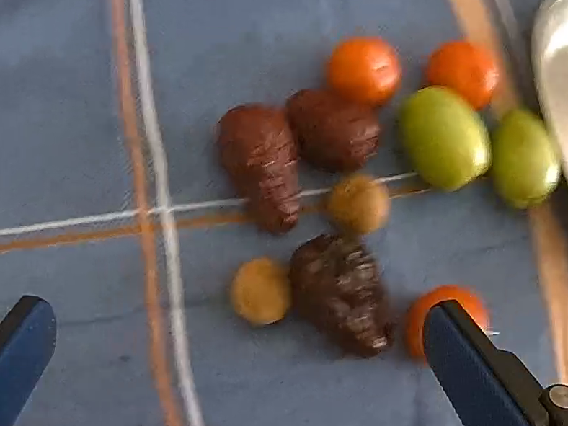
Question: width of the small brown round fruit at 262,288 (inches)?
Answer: 0.9

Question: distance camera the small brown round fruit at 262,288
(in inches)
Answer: 6.5

